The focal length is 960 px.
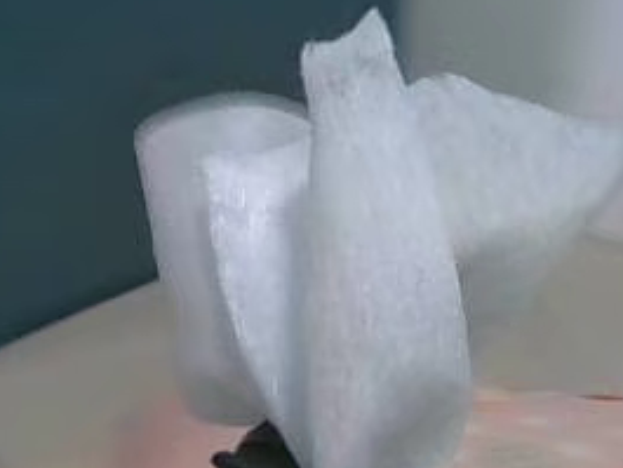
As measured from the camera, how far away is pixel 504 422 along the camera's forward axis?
0.653 meters

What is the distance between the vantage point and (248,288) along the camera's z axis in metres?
0.092

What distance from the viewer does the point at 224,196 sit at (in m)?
0.097

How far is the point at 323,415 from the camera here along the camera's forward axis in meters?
0.075

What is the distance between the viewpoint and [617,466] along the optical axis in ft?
1.960

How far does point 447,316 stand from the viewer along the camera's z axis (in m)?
0.076

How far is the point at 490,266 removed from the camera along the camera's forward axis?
0.089 m

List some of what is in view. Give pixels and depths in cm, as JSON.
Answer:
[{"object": "white tissue", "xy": [360, 306], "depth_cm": 7.6}]
